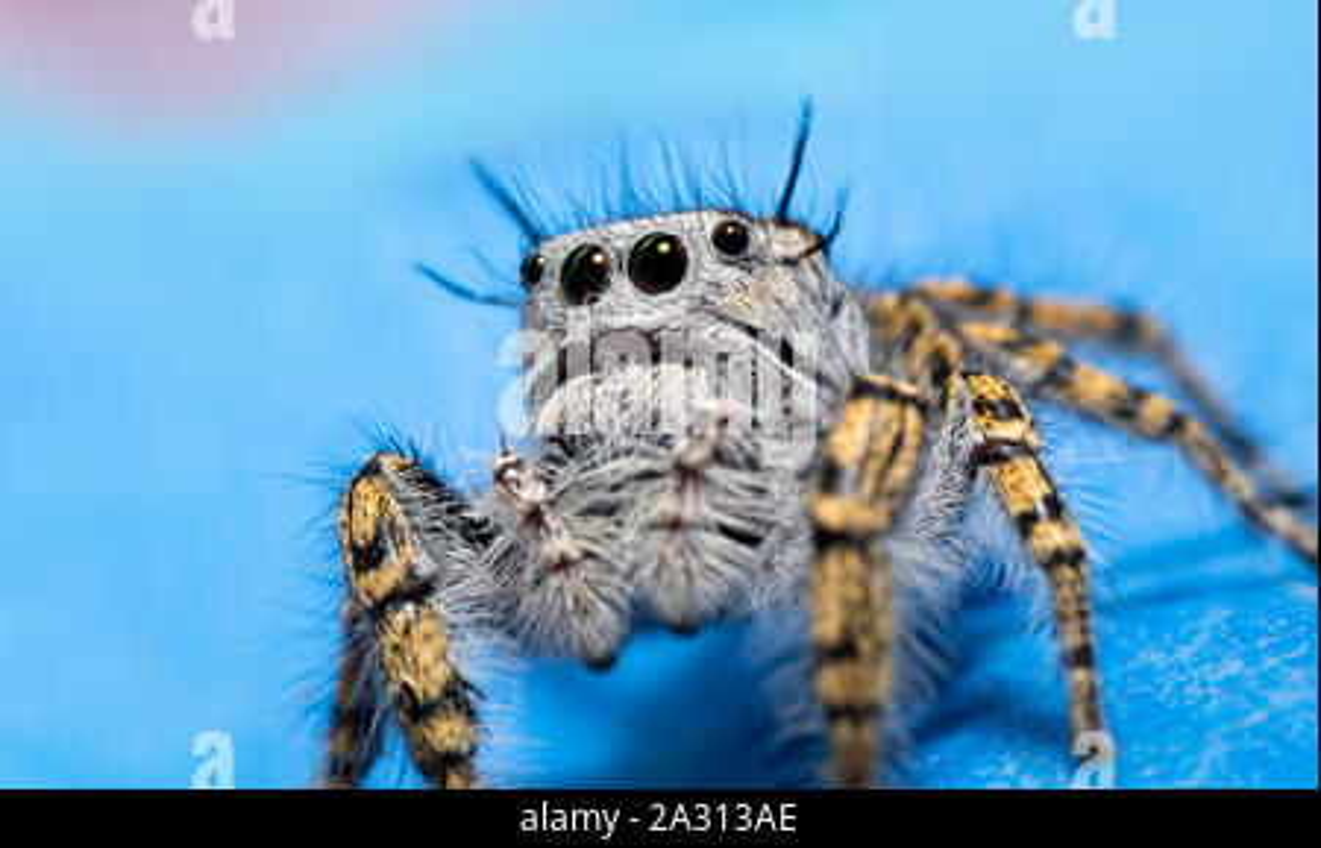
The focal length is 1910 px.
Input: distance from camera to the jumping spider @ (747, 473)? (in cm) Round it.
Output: 2
